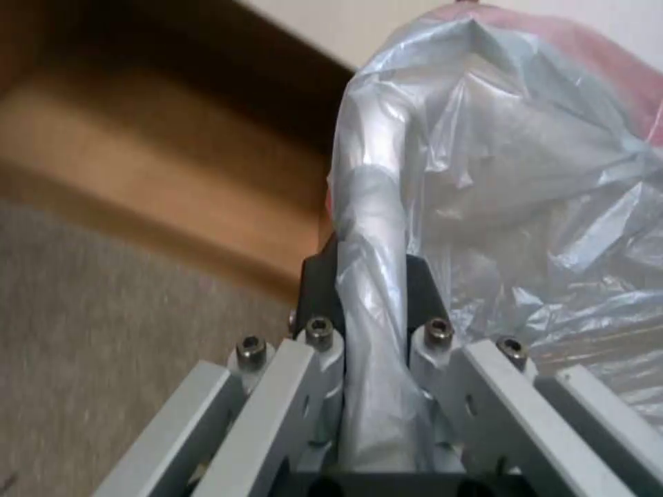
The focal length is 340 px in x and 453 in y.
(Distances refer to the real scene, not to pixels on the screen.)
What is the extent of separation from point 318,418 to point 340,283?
3.3cm

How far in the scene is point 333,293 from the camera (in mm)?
114

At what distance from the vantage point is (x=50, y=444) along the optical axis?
0.298m

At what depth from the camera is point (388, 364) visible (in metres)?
0.097

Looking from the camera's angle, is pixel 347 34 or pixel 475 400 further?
pixel 347 34

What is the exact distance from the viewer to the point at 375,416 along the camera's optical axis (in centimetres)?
9.1

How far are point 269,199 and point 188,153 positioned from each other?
10.8 centimetres

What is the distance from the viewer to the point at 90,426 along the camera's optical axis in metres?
0.315

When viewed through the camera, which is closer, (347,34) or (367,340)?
(367,340)

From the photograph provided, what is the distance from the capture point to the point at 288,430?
0.074 meters

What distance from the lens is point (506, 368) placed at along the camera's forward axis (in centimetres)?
8.0

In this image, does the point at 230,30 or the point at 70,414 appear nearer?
the point at 70,414

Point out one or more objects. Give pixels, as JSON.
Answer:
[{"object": "garbage bag", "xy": [484, 173]}]

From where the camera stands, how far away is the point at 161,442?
0.067 metres

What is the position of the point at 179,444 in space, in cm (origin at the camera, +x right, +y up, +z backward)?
(-3.1, -3.0, -6.7)

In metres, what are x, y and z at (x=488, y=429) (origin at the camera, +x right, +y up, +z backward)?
(0.036, -0.032, -0.078)

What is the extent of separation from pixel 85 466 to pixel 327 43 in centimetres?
34.3

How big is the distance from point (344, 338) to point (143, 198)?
0.344 meters
